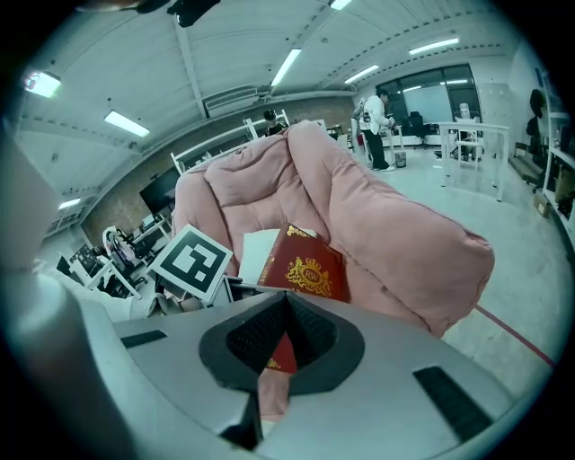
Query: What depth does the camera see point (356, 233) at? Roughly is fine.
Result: 28 cm.
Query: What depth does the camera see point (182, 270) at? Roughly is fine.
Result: 11 cm.
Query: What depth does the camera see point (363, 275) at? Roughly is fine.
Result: 28 cm.
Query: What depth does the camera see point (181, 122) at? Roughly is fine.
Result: 237 cm.
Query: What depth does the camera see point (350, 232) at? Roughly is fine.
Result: 30 cm.
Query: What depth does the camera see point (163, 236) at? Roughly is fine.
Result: 292 cm.
